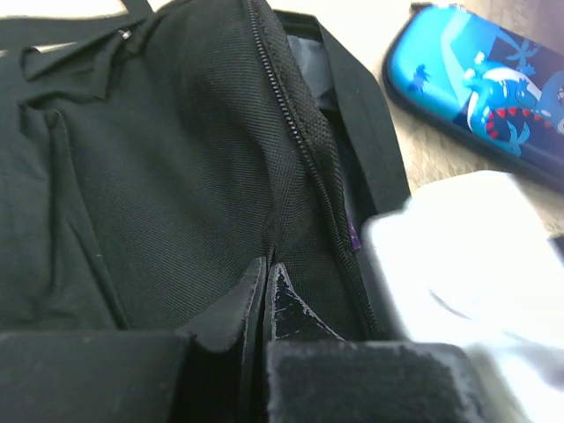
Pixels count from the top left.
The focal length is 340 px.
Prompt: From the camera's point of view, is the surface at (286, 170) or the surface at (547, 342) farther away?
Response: When the surface at (547, 342) and the surface at (286, 170) are compared by camera distance, the farther is the surface at (286, 170).

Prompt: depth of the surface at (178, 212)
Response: The distance from the camera to the surface at (178, 212) is 25.7 centimeters.

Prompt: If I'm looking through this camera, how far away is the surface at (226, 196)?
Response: Measured from the camera, the surface at (226, 196) is 24.7 centimeters away.

